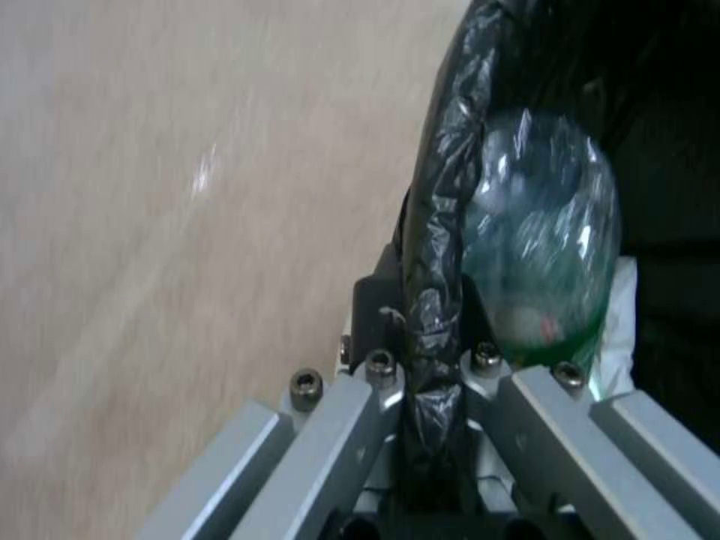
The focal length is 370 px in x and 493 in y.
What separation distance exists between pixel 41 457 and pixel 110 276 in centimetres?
16.8

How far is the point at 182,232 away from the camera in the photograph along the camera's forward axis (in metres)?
0.498

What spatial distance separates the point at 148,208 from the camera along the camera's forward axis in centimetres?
51.3

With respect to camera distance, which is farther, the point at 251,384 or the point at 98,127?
the point at 98,127

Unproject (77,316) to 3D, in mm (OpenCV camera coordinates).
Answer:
(-338, 38, 440)

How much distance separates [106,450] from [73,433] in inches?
1.59

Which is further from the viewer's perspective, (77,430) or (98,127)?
(98,127)

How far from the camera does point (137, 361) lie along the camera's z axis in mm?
420

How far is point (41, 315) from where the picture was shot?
17.23 inches

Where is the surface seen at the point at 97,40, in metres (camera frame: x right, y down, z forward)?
(-0.484, -0.327, 0.676)

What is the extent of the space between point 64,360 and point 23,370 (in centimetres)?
4.1

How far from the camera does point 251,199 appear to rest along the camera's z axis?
0.529 meters

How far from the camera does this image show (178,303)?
17.85 inches

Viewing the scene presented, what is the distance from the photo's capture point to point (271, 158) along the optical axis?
0.565 meters

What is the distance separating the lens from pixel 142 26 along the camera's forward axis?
70.2cm

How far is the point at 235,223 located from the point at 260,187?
0.197 ft
